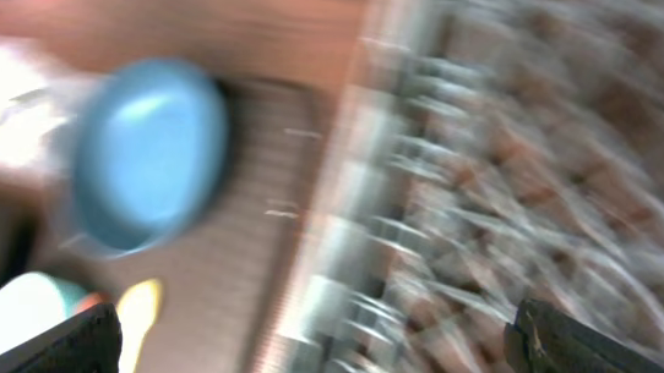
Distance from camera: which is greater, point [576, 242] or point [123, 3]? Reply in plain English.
Point [123, 3] is deeper.
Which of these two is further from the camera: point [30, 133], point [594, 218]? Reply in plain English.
Point [30, 133] is more distant.
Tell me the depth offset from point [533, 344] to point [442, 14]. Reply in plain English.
23.9 cm more distance.
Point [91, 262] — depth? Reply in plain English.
Roughly 43.2 cm.
